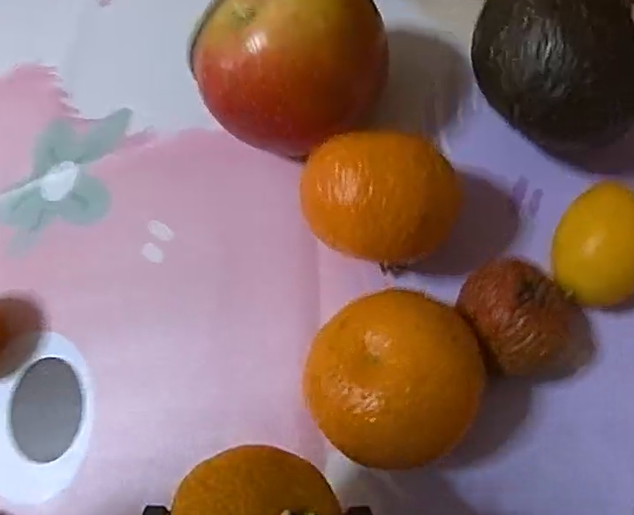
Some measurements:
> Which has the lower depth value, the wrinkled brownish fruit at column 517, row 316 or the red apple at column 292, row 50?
the wrinkled brownish fruit
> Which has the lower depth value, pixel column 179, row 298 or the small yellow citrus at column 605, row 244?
the small yellow citrus at column 605, row 244
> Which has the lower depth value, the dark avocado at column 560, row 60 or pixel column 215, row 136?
the dark avocado at column 560, row 60
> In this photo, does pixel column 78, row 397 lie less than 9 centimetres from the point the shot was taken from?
nope
